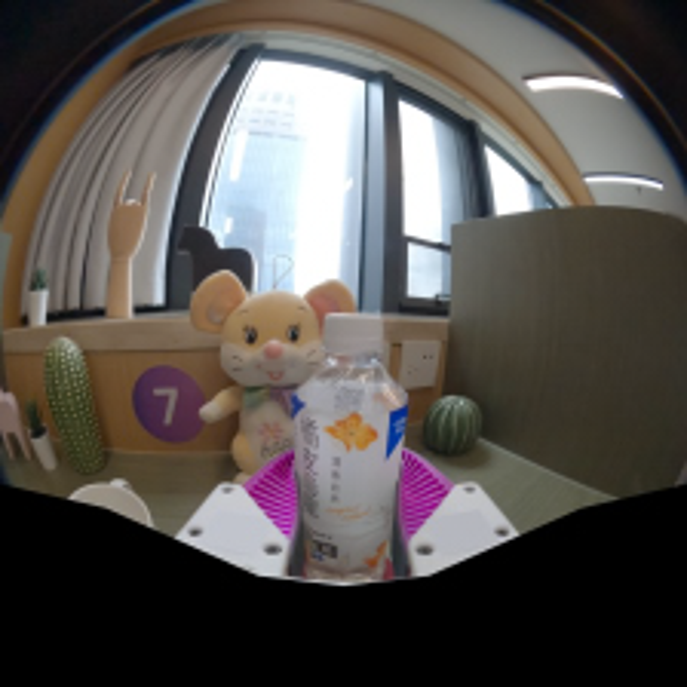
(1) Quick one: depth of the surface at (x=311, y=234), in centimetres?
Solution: It's about 100.2 centimetres away.
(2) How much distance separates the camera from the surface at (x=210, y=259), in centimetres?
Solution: 37.0 centimetres.
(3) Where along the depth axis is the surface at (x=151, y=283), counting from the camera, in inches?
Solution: About 20.9 inches from the camera.
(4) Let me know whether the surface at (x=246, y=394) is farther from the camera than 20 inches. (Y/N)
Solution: N
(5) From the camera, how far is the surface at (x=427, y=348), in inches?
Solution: About 18.5 inches from the camera.
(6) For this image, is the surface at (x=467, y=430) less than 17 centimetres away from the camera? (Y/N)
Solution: N
